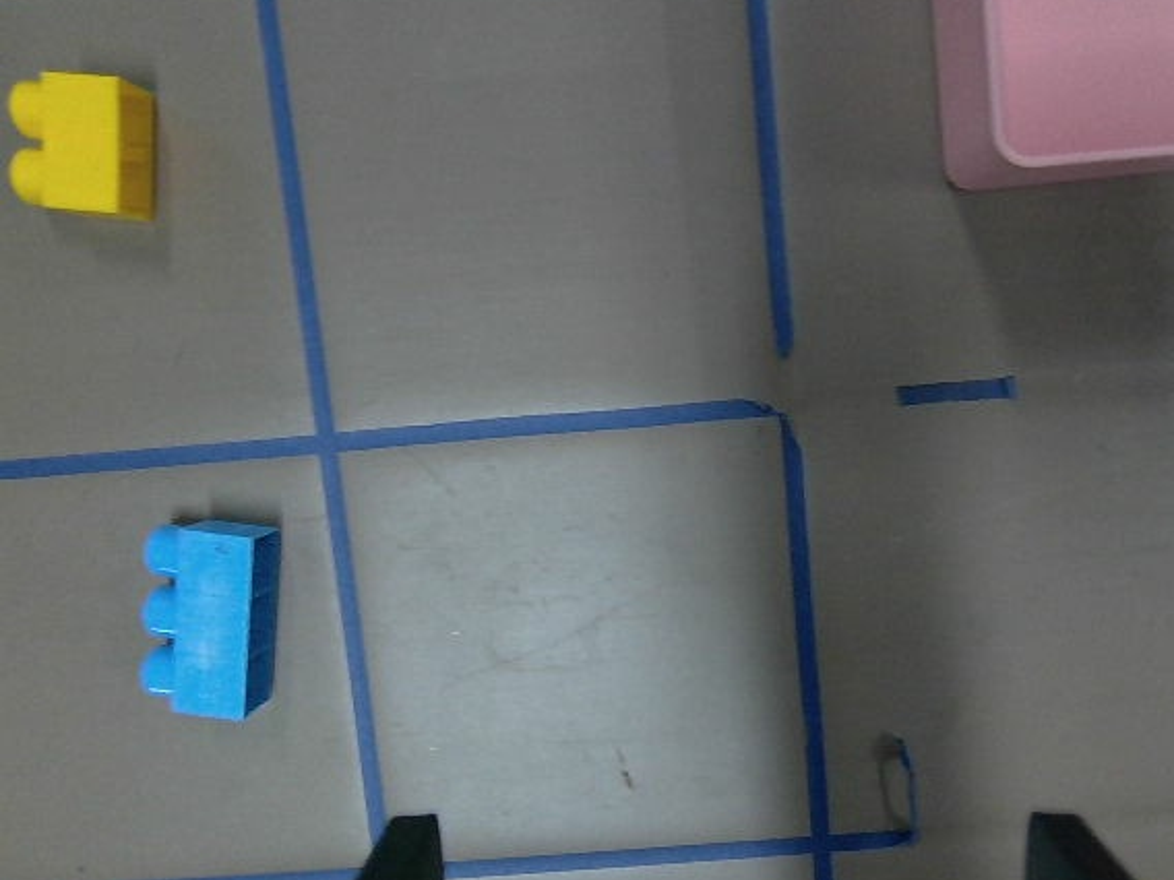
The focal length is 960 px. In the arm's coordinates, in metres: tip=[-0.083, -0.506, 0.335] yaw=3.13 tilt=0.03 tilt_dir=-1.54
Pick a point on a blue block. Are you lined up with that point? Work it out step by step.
Blue block: at (213, 614)
Where the gripper would land: (697, 542)
Offset right in the picture: about -0.242 m
Offset up in the picture: about -0.026 m
Picture right, in the arm's axes = (cos(yaw), sin(yaw)) = (cos(3.13), sin(3.13)) = (-1.000, 0.012)
Picture up, in the arm's axes = (-sin(yaw), cos(yaw)) = (-0.012, -1.000)
Move = offset right * picture right + offset up * picture up = -0.242 * (-1.000, 0.012) + (-0.026) * (-0.012, -1.000) = (0.242, 0.023) m
Goal = tip + move = (-0.083, -0.506) + (0.242, 0.023) = (0.159, -0.483) m
Length of the move = sqrt(0.242^2 + 0.023^2) = 0.243 m
Lined up (within 0.02 m)? 0.243 >= 0.02, so no
